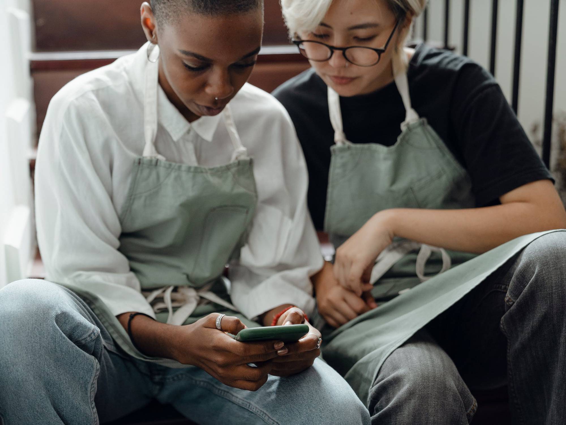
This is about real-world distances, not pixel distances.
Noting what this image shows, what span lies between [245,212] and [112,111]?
310 millimetres

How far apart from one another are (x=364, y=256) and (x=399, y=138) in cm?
27

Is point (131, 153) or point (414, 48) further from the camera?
point (414, 48)

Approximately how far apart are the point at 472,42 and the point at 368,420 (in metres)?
1.95

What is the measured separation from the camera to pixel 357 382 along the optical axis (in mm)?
1049

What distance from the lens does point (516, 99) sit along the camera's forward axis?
60.2 inches

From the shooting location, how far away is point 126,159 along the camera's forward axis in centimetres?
105

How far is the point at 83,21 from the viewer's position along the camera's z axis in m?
1.87

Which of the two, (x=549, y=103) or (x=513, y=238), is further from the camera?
(x=549, y=103)

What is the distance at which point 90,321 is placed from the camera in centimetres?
95

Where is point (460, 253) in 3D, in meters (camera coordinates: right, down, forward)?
(0.37, 0.08, 1.25)

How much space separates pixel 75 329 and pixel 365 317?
543 millimetres

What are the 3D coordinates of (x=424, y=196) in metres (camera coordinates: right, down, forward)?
(0.29, -0.03, 1.25)

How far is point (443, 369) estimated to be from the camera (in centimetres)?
97

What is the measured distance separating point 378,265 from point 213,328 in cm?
46

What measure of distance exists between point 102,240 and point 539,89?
6.14 ft

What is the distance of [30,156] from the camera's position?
157cm

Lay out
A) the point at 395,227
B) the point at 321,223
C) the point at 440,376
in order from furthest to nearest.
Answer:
the point at 321,223 > the point at 395,227 > the point at 440,376

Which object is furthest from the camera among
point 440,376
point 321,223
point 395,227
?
point 321,223

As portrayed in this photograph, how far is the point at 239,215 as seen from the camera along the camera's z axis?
1.16m

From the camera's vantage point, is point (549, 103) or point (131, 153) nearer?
point (131, 153)

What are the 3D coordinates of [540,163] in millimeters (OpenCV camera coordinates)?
(488, -93, 1131)

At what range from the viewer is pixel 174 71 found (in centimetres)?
98
